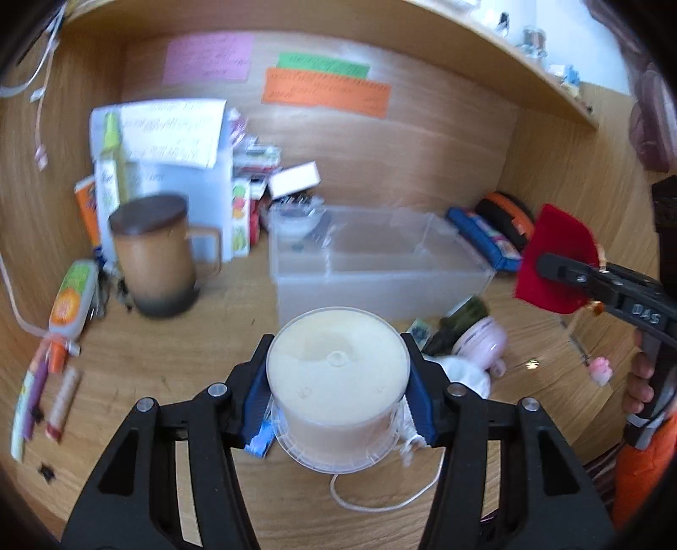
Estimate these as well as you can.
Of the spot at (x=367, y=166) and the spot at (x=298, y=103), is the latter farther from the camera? no
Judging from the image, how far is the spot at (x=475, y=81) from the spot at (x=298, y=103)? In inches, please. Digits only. 13.7
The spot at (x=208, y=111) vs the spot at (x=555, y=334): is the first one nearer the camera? yes
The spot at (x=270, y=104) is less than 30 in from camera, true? yes
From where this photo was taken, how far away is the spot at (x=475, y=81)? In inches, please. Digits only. 13.8
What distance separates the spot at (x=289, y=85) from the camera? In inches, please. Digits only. 12.9
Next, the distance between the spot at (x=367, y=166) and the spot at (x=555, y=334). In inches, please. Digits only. 17.8
